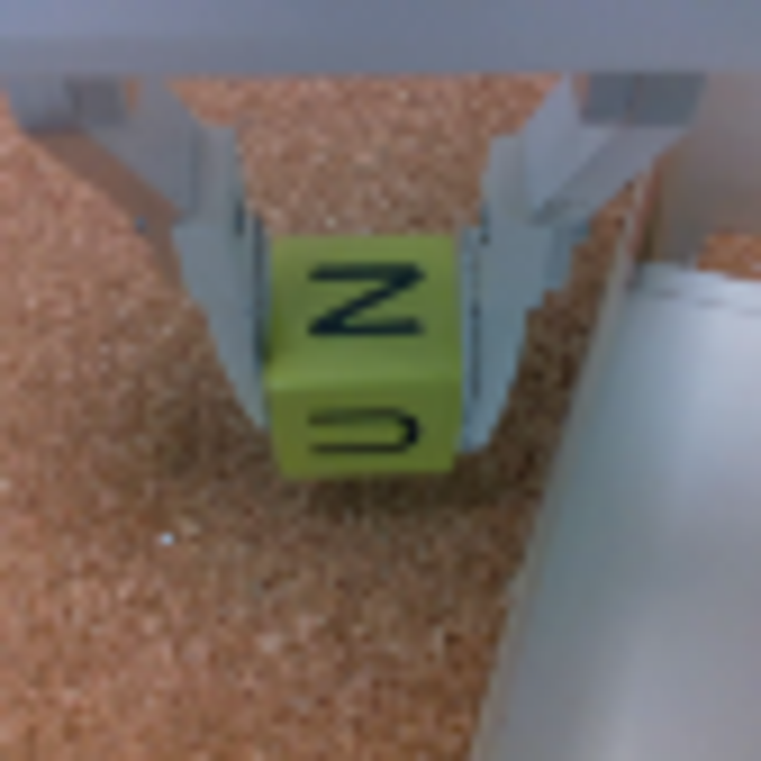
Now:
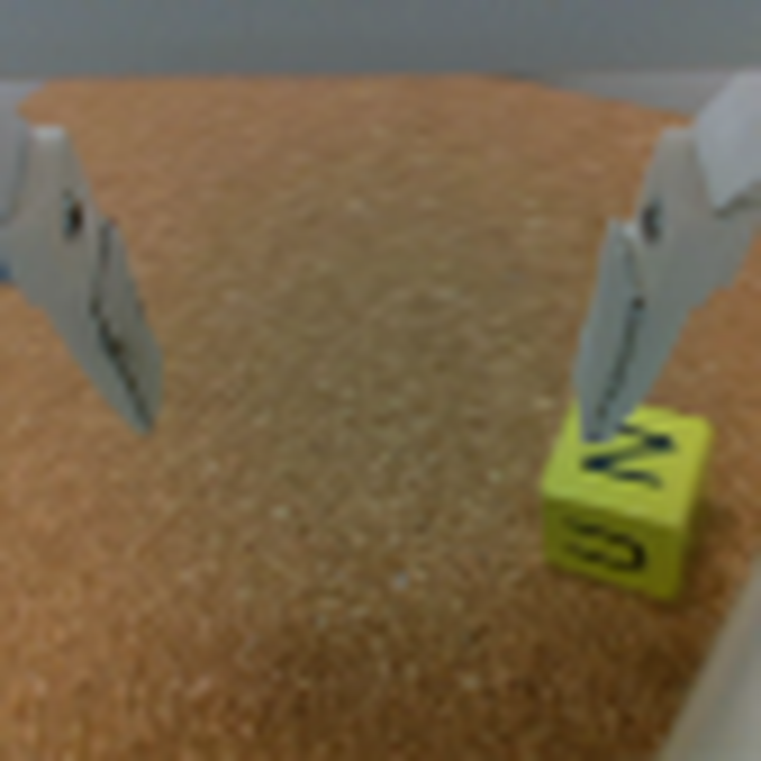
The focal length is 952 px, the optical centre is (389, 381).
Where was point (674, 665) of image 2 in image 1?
[495, 563]
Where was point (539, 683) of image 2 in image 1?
[349, 623]
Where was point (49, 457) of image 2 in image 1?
out of view
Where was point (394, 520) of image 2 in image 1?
[146, 465]
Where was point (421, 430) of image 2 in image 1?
[159, 343]
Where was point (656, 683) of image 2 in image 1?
[478, 589]
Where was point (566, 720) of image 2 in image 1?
[386, 658]
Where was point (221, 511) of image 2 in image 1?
out of view
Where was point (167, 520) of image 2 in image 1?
out of view
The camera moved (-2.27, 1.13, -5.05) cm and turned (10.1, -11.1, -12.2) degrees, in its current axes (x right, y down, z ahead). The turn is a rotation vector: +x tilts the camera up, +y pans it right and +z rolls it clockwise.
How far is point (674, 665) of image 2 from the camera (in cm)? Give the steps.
In image 1: (495, 563)
Lens distortion: small
Corrected for the turn = (495, 563) rotated by (-10.1, 11.1, 12.2) degrees = (634, 796)
Disparity in y = 796 - 665 = 131 px
Pixels from centre = 796 - 381 = 415 px
Depth = (focal length · move down - pixels from centre · move ahead) / disparity = (952 · 1.13 - 415 · (-5.05)) / 131 = (1075.76 - (-2095.75)) / 131 = 3171.51 / 131 = 24.2 cm
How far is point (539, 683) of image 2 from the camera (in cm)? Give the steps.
In image 1: (349, 623)
Lens distortion: small
Corrected for the turn = (349, 623) rotated by (-10.1, 11.1, 12.2) degrees = (464, 818)
Disparity in y = 818 - 683 = 135 px
Pixels from centre = 818 - 381 = 437 px
Depth = (focal length · move down - pixels from centre · move ahead) / disparity = (952 · 1.13 - 437 · (-5.05)) / 135 = (1075.76 - (-2206.85)) / 135 = 3282.61 / 135 = 24.3 cm
